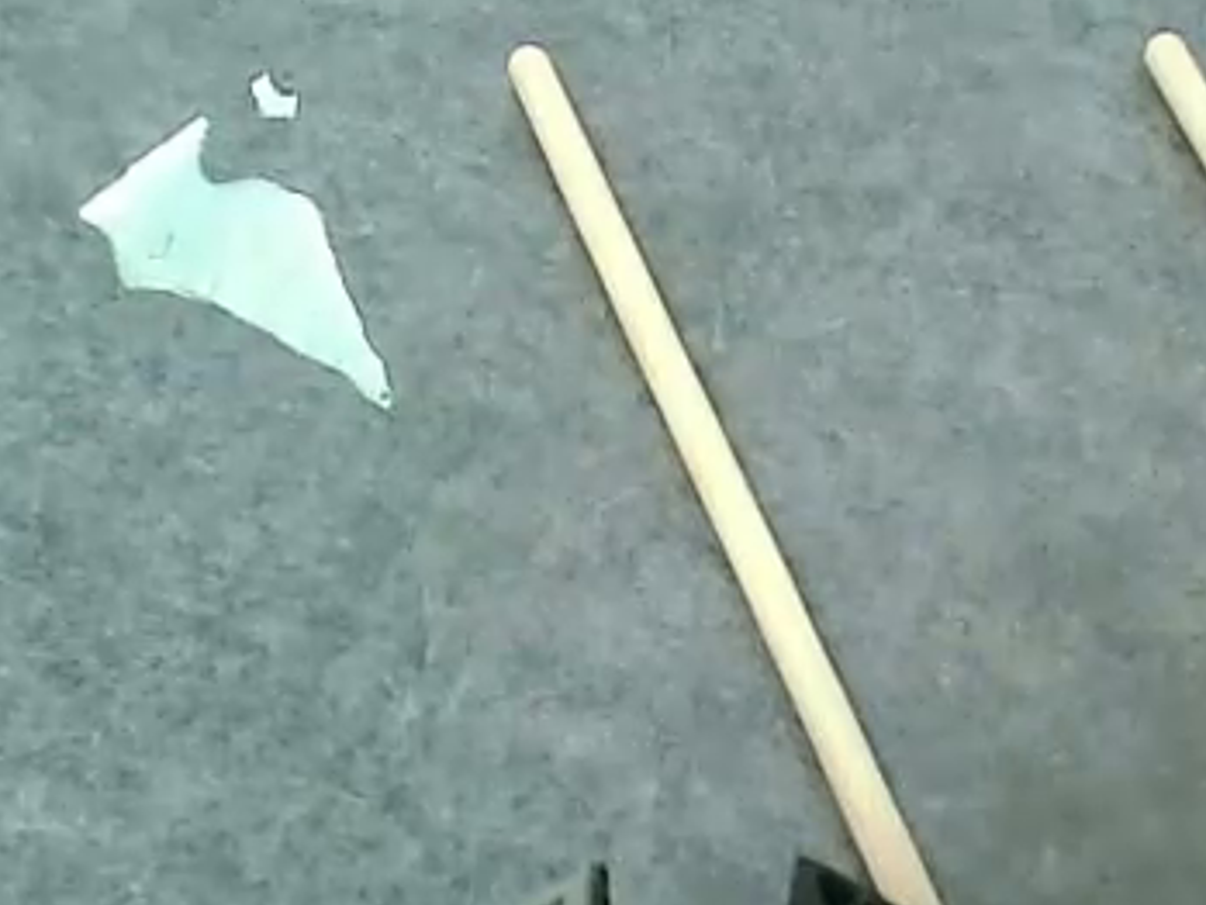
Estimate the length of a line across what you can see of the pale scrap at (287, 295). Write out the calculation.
Physical size ~ 4.0 cm
Endpoints: (126, 173), (385, 370)
Size in pixels = sqrt((385 - 126)**2 + (370 - 173)**2) = 325 px
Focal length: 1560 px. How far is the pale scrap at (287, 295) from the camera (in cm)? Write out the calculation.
Depth = focal length * physical size / size in pixels = 1560 * 4.0 / 325 = 19.2 cm
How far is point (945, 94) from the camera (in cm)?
21.4
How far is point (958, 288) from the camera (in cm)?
20.3
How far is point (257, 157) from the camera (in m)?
0.193
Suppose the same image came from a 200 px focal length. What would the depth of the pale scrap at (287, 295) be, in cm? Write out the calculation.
Depth = focal length * physical size / size in pixels = 200 * 4.0 / 325 = 2.5 cm
